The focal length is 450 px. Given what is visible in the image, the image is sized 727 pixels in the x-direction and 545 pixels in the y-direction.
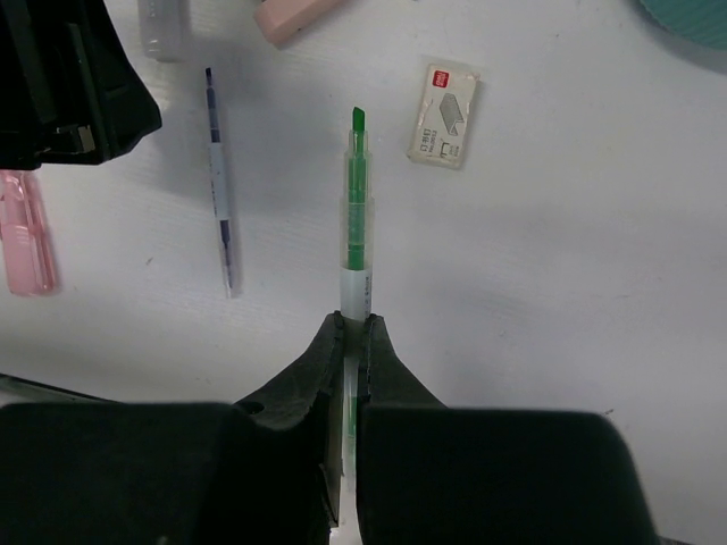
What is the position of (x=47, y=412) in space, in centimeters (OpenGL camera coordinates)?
(-2.5, -1.1, -3.4)

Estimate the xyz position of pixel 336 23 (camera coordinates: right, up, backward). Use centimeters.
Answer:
(-2.2, 14.8, -26.6)

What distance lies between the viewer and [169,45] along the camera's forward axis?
0.269 m

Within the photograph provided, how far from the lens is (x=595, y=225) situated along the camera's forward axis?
0.920 ft

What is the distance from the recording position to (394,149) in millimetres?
278

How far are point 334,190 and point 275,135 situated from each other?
0.164 feet

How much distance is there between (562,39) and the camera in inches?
10.28

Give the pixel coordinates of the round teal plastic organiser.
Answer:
(699, 14)

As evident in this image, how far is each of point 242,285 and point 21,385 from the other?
18.7 centimetres

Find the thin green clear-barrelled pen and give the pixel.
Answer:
(357, 193)

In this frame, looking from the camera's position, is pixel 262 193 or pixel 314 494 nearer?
pixel 314 494

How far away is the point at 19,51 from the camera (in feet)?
0.459

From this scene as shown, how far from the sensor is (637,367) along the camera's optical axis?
296 millimetres

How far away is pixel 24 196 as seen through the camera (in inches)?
11.38

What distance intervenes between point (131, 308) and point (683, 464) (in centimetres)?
40.0

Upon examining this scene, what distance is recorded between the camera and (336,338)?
11.8 cm

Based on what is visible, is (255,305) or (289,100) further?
(255,305)

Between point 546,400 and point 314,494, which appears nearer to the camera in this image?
point 314,494

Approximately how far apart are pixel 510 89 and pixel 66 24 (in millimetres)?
223
